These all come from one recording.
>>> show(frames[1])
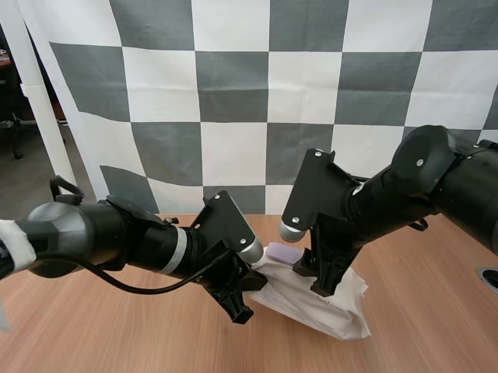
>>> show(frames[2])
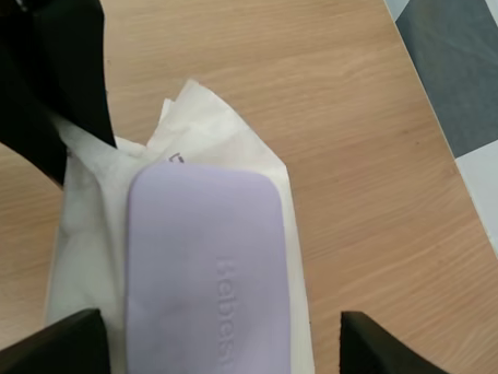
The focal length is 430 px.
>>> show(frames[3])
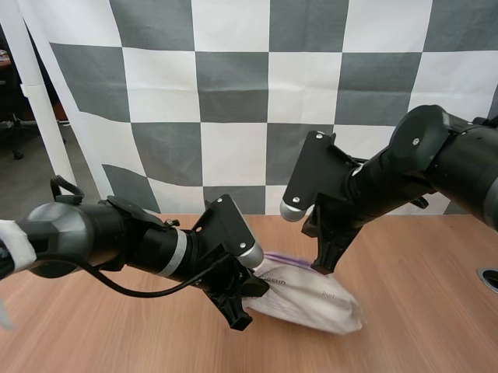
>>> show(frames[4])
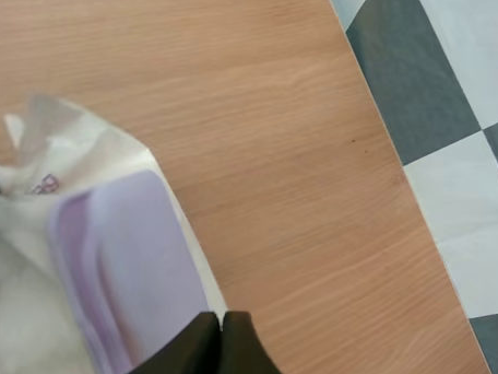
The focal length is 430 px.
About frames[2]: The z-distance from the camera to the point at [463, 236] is 363mm.
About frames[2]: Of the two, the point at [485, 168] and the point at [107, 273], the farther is the point at [485, 168].
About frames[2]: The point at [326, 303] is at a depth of 301mm.
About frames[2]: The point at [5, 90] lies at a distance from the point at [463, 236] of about 360mm.
